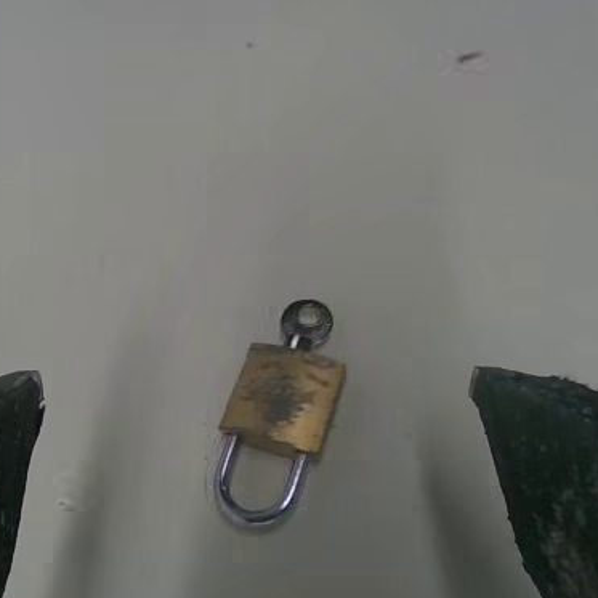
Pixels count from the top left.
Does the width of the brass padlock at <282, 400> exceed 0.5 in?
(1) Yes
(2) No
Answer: (1)
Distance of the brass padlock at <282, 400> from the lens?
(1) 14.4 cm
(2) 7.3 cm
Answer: (1)
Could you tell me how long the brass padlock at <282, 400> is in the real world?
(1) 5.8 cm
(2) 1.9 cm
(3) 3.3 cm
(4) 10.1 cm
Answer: (1)
